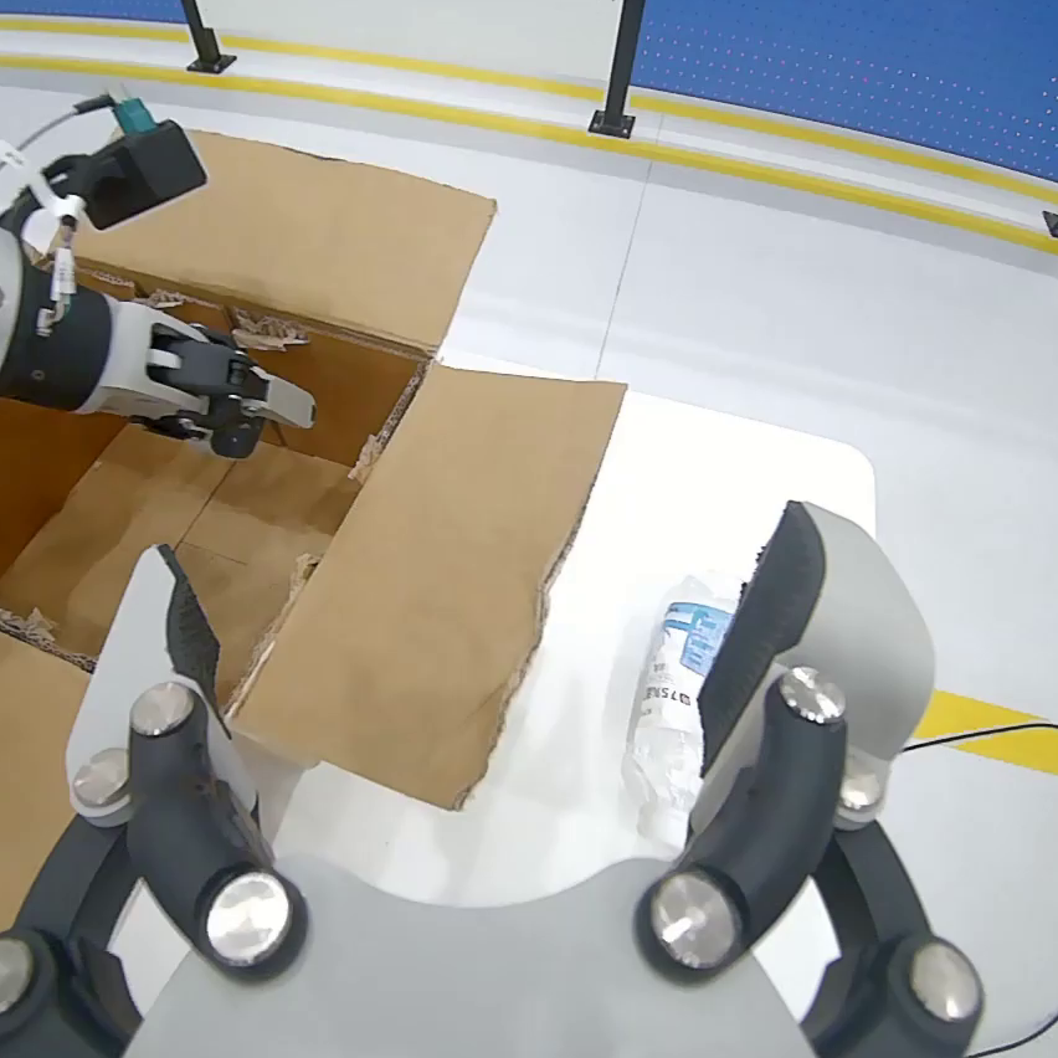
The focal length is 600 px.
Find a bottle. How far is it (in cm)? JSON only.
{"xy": [662, 759], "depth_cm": 37.4}
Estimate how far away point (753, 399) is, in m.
1.399
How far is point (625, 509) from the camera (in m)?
0.504
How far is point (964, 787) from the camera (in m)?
0.944
